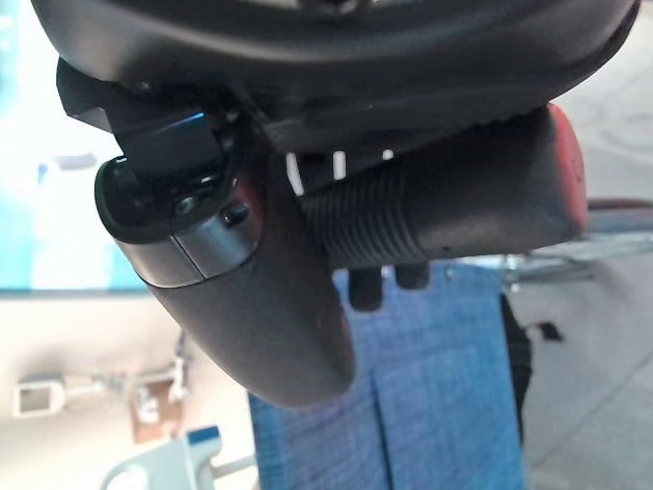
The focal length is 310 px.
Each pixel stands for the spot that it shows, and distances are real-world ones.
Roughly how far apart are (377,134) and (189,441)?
125.0cm

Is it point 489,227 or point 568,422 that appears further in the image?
point 568,422

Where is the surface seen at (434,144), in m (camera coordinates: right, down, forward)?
(0.024, -0.022, 0.071)

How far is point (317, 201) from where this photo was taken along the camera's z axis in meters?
0.084

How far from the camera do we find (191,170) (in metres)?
0.056

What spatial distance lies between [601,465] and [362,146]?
0.851 m

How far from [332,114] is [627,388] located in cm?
80.4

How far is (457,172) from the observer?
6.6cm

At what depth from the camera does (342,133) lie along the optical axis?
0.242 feet

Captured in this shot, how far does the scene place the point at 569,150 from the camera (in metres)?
0.062

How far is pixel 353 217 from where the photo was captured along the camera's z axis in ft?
0.255

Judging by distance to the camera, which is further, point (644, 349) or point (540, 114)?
point (644, 349)

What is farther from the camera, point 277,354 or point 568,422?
point 568,422

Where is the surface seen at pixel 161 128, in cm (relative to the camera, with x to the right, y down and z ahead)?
(-2.8, -1.9, 5.2)

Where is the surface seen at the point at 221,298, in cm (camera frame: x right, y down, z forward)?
(-2.1, 1.1, 6.1)

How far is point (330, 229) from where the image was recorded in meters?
0.080

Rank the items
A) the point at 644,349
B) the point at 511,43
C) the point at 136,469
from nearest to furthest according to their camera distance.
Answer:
the point at 511,43, the point at 644,349, the point at 136,469

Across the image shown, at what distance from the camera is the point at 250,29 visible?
4.4 centimetres

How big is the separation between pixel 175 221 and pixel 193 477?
1.200 metres

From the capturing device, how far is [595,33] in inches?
1.87

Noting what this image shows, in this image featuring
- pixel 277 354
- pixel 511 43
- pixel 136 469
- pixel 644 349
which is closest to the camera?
pixel 511 43

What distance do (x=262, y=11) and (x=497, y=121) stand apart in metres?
0.048
